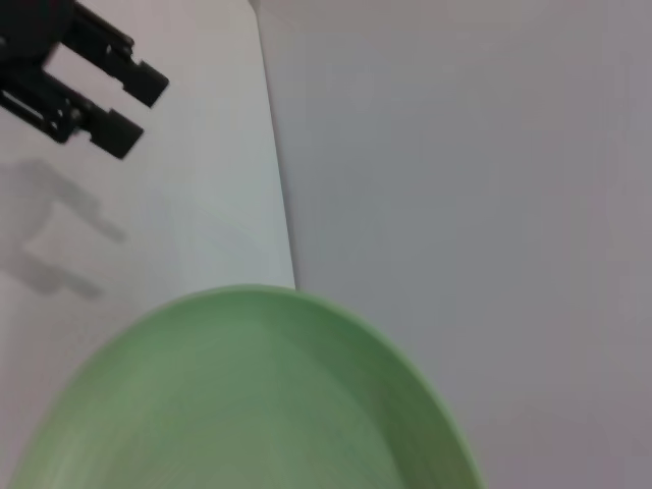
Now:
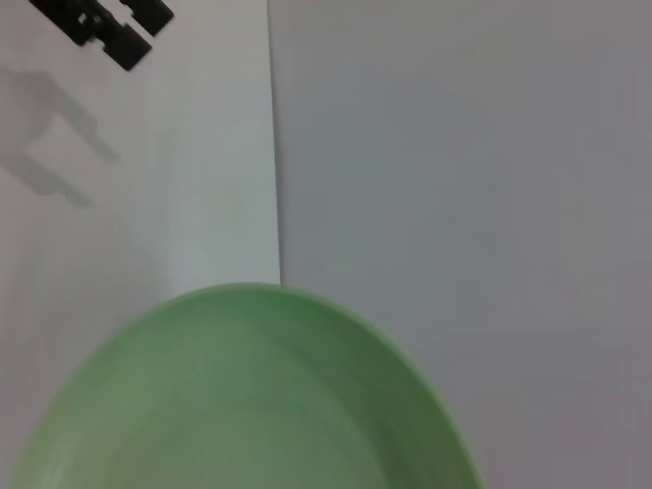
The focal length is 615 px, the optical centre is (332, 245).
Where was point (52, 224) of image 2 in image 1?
[60, 323]
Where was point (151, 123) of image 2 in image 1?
[157, 192]
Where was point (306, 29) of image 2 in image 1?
[310, 65]
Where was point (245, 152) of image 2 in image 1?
[258, 204]
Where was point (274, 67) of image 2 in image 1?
[281, 108]
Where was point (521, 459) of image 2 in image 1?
out of view
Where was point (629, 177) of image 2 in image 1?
out of view
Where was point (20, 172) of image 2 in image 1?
[22, 272]
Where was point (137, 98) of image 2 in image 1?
[140, 168]
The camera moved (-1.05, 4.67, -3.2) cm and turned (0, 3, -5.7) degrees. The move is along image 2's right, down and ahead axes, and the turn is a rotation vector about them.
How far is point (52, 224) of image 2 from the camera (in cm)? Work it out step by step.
In image 1: (60, 323)
Lens distortion: small
With the camera's turn undone = (60, 323) rotated by (0, -3, 5.7) degrees = (14, 295)
Shift in y = 295 - 224 = 71 px
Pixels from centre = 295 - 245 = 50 px
Depth = (focal length × move down - pixels from centre × move ahead) / shift = (615 × 4.67 - 50 × (-3.2)) / 71 = (2872.05 - (-160)) / 71 = 3032.05 / 71 = 42.7 cm
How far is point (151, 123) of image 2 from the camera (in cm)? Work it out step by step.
In image 1: (157, 192)
Lens distortion: small
With the camera's turn undone = (157, 192) rotated by (0, -3, 5.7) degrees = (128, 172)
Shift in y = 172 - 123 = 49 px
Pixels from centre = 172 - 245 = -73 px
Depth = (focal length × move down - pixels from centre × move ahead) / shift = (615 × 4.67 - (-73) × (-3.2)) / 49 = (2872.05 - 233.6) / 49 = 2638.45 / 49 = 53.8 cm
